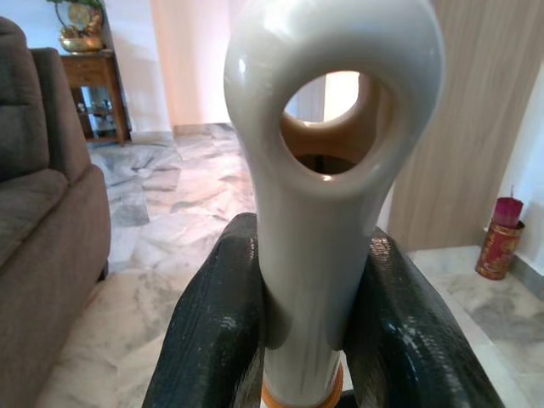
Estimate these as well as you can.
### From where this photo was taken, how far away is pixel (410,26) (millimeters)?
62 millimeters

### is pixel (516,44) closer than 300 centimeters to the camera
yes

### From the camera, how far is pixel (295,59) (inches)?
2.5 inches

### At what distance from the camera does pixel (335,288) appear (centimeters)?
6.3 centimeters

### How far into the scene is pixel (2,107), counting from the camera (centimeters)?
83.3 centimeters

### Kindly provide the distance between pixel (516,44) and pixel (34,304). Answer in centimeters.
150.0 centimeters

